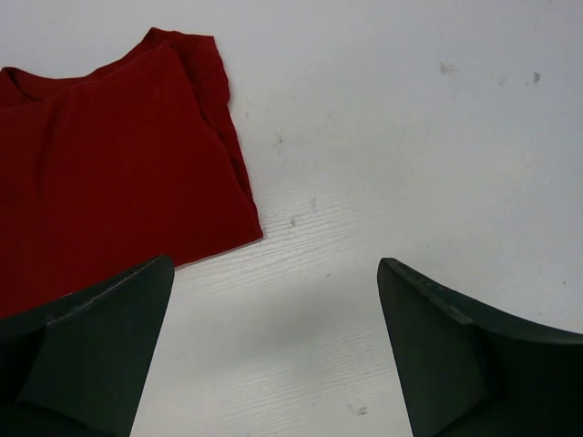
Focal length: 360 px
> Estimate how far from the lens the spot at pixel <233, 48> is.
[1] 380 mm
[2] 177 mm
1
> depth check: the spot at pixel <23, 421> vs the spot at pixel <451, 214>, which is farther
[1] the spot at pixel <23, 421>
[2] the spot at pixel <451, 214>
2
> How much distance separates the camera from the spot at pixel <424, 188>?
[1] 1329 mm
[2] 689 mm
[3] 358 mm
3
> When you look at this picture and think about how far things are from the camera, which would you say is nearer, the spot at pixel <418, 365> or the spot at pixel <168, 243>?
[1] the spot at pixel <418, 365>
[2] the spot at pixel <168, 243>
1
> Estimate the true distance between the spot at pixel <424, 188> and the spot at pixel <233, 48>.
[1] 123 mm
[2] 250 mm
2
> Give the depth of the spot at pixel <184, 285> relative to the camera.
[1] 350 mm
[2] 181 mm
1
> The spot at pixel <418, 365> and the spot at pixel <451, 214>: distance?
[1] 167 mm
[2] 283 mm
2
